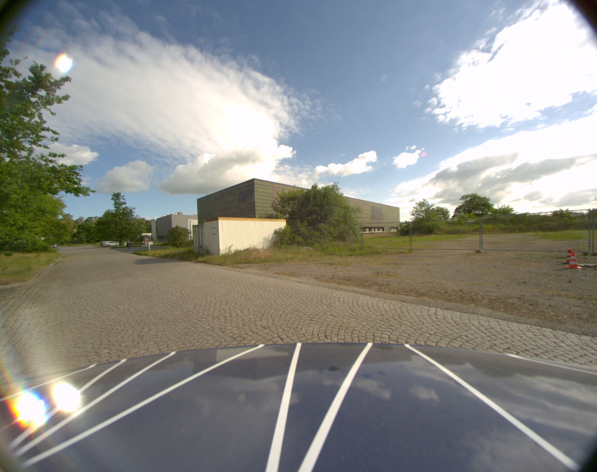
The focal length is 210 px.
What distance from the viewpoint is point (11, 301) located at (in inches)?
256

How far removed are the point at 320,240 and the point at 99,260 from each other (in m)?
20.3

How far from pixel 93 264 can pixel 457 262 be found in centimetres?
2312

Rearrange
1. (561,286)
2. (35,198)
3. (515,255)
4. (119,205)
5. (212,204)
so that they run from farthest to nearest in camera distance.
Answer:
(119,205) → (212,204) → (515,255) → (35,198) → (561,286)

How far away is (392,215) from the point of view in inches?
2969

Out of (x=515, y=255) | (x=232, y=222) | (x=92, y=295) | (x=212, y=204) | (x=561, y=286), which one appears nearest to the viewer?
(x=561, y=286)

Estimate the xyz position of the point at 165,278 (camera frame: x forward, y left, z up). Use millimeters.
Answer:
(8777, 5632, -1690)

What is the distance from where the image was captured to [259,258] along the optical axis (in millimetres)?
12516

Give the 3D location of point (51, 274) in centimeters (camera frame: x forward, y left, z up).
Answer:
(1187, 1407, -205)

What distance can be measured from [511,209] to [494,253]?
66192 mm

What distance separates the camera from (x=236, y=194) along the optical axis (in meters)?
36.9

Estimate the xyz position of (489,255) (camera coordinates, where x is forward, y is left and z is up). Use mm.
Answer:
(10666, -9638, -863)

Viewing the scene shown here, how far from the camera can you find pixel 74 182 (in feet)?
34.0

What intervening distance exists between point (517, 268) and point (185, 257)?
1928cm

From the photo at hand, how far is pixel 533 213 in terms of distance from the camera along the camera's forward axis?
4859cm

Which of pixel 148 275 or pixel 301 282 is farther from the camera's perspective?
pixel 148 275

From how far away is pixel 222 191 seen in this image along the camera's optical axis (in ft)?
132

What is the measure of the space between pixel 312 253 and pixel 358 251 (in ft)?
9.75

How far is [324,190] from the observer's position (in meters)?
22.1

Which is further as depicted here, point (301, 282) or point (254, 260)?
point (254, 260)

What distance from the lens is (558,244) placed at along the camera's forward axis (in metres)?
15.5

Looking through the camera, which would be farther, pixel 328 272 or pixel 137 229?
pixel 137 229

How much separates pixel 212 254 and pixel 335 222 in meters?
11.9
